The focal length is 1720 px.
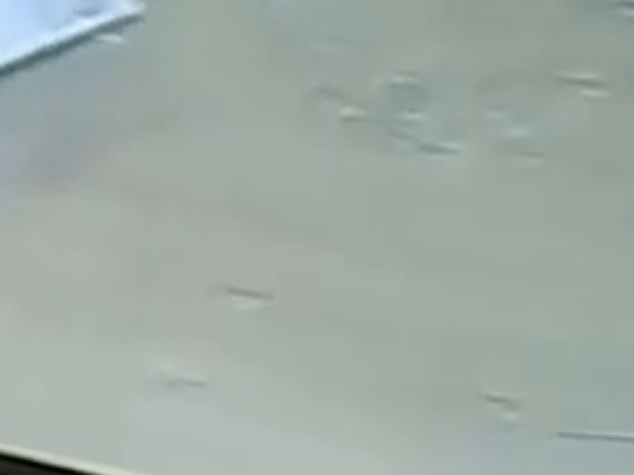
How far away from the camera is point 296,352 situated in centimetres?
44.7

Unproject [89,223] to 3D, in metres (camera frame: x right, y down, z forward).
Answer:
(-0.063, -0.004, 0.476)

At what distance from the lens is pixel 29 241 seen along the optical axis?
0.472m

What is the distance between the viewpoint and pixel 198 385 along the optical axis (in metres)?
0.441

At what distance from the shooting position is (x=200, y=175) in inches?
19.06

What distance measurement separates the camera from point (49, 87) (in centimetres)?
51.3

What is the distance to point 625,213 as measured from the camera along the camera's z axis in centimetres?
47.1

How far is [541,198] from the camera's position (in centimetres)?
47.7

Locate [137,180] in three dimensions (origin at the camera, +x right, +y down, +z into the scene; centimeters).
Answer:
(-5.1, -1.6, 48.5)

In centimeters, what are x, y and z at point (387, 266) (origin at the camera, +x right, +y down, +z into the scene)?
(1.9, 0.8, 46.3)

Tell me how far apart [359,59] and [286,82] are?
23 millimetres

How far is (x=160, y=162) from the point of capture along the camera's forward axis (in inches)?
19.23

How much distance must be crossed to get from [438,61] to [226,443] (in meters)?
0.142

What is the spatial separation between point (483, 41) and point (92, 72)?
4.63 inches

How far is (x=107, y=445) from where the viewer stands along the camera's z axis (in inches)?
16.98

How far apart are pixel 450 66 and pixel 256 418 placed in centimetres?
13.2

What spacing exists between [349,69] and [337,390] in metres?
0.112

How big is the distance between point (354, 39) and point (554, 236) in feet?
0.304
